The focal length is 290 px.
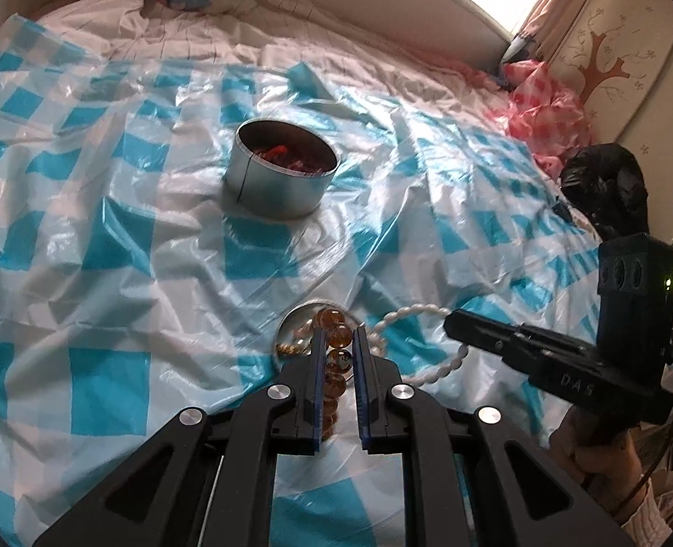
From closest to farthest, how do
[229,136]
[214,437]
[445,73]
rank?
[214,437], [229,136], [445,73]

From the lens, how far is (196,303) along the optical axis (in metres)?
0.17

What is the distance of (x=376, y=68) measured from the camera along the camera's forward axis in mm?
619

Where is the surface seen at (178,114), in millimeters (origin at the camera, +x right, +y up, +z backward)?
(-196, 195, -275)

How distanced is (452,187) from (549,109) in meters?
1.01

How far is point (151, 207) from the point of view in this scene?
0.18 meters

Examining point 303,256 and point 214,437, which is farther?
point 303,256

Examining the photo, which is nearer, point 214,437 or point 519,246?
point 214,437

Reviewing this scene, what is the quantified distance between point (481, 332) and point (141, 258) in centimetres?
22.5

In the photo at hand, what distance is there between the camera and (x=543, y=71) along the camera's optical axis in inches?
30.88

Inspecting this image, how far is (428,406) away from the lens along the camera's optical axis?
74 millimetres

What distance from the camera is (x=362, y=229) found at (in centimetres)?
27.0

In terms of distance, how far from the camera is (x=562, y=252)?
1.274 feet

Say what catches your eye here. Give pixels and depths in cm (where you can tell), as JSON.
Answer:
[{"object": "amber bead bracelet", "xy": [337, 362]}, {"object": "blue-and-white checked plastic sheet", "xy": [105, 240], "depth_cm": 14.1}, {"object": "round metal tin", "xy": [281, 175], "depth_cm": 21.1}, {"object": "pink plastic bag", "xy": [545, 114], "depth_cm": 81.2}, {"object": "small silver lid", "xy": [297, 320], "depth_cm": 19.4}, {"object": "black bag", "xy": [606, 184]}]

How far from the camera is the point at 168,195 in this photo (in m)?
0.20

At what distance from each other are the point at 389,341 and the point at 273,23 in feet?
3.03

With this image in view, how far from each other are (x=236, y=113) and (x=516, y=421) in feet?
1.49

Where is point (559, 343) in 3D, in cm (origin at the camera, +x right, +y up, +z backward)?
(16.2, -5.2, -15.7)
